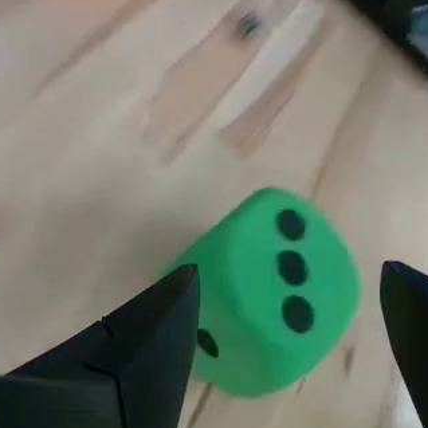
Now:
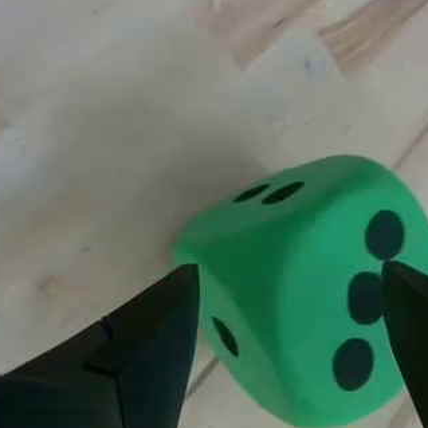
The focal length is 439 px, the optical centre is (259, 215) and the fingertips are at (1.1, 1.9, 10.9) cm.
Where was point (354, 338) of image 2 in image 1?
[293, 295]
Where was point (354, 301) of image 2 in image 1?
[285, 270]
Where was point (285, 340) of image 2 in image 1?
[242, 303]
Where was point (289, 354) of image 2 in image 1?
[248, 312]
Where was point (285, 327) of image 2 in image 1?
[239, 292]
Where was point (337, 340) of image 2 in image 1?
[279, 297]
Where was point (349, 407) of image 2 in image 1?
[306, 347]
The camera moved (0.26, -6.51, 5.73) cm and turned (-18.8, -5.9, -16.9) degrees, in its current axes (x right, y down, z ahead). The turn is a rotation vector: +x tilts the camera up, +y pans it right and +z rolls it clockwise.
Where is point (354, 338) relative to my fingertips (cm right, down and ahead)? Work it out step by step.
In image 1: (293, 295)
Lens distortion: small
With the camera's turn undone = (293, 295) rotated by (18.8, 5.9, 16.9) degrees = (335, 165)
Shift in y = 165 - 338 = -173 px
Pixels from centre = 165 - 215 = -50 px
Depth = (focal length * move down - pixels from centre * move ahead) / shift = (439 * (-6.51) - (-50) * 5.73) / (-173) = (-2857.89 - (-286.5)) / (-173) = -2571.39 / (-173) = 14.9 cm
Right of the camera = (x - centre x) * depth / focal length = (354 - 259) * 14.9 / 439 = 3.2 cm
Down from the camera = (y - centre y) * depth / focal length = (338 - 215) * 14.9 / 439 = 4.2 cm
From the fingertips = (right, down, depth) - fingertips = (3.2, 4.2, 14.9) - (1.1, 1.9, 10.9) = (2.1, 2.3, 4.0) cm
If I closed now, would that point be between the fingertips? no
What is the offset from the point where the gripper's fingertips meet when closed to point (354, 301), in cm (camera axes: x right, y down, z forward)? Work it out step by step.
In image 1: (285, 270)
Lens distortion: small
With the camera's turn undone = (285, 270) rotated by (18.8, 5.9, 16.9) degrees = (335, 138)
Shift in y = 138 - 301 = -163 px
Pixels from centre = 138 - 215 = -77 px
Depth = (focal length * move down - pixels from centre * move ahead) / shift = (439 * (-6.51) - (-77) * 5.73) / (-163) = (-2857.89 - (-441.21)) / (-163) = -2416.68 / (-163) = 14.8 cm
Right of the camera = (x - centre x) * depth / focal length = (354 - 259) * 14.8 / 439 = 3.2 cm
Down from the camera = (y - centre y) * depth / focal length = (301 - 215) * 14.8 / 439 = 2.9 cm
From the fingertips = (right, down, depth) - fingertips = (3.2, 2.9, 14.8) - (1.1, 1.9, 10.9) = (2.1, 1.0, 3.9) cm
If I closed now, would that point be between the fingertips? no
